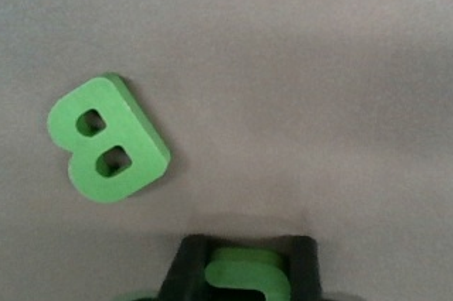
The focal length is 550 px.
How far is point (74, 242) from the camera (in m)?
0.157
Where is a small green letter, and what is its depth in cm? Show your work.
Location: (96, 123)
Edges: (71, 91), (137, 190)
Apparent size = sqrt((137 - 71)^2 + (190 - 91)^2) = 119 px
Actual size: about 3.1 cm
Distance = focal length * actual size / apparent size = 550 * 3.1 / 119 = 14.3 cm
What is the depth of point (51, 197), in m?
0.155
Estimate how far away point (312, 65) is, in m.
0.148
